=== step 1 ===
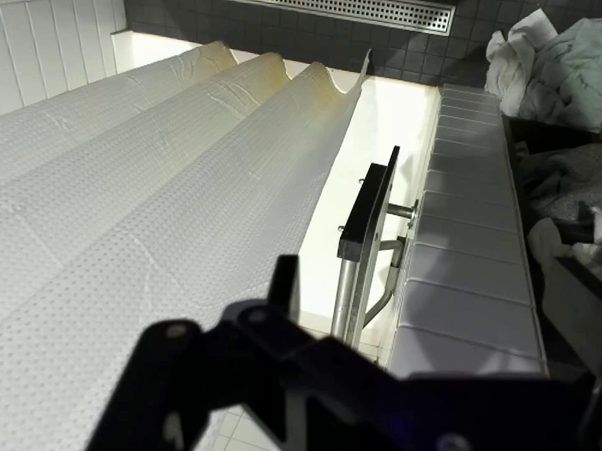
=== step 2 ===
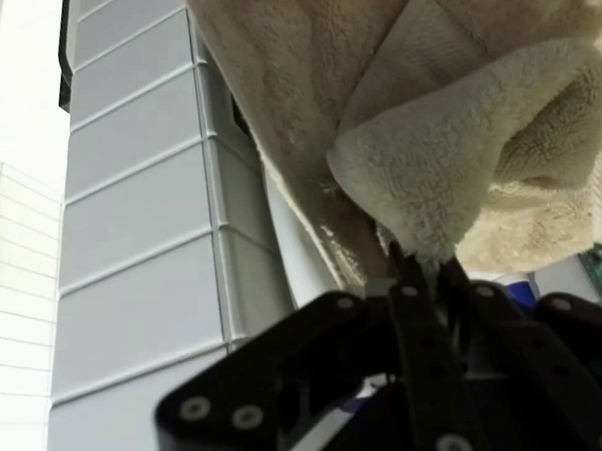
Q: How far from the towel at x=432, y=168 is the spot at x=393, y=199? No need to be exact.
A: My estimate is 15 mm.
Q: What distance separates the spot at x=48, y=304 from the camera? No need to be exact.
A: Somewhere near 1443 mm.
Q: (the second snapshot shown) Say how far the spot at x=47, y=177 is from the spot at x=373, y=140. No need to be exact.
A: About 1701 mm.
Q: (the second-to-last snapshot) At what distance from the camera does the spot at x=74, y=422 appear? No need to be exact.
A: Depth: 417 mm.
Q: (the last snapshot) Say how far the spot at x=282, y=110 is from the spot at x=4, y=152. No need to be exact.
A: Somewhere around 1599 mm.
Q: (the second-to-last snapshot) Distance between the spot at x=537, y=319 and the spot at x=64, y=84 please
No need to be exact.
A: Roughly 1284 mm.
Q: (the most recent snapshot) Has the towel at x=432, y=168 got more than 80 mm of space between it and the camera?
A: Yes
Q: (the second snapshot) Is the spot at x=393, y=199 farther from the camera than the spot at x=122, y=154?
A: No
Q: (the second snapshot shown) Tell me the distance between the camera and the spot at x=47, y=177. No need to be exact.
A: Somewhere near 1610 mm.
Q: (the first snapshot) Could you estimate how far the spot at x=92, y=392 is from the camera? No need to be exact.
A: The camera is 438 mm from the spot at x=92, y=392.
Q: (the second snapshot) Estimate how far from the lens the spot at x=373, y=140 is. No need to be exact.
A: The camera is 149 mm from the spot at x=373, y=140.
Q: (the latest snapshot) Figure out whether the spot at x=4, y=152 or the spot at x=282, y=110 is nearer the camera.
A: The spot at x=282, y=110 is nearer the lens.
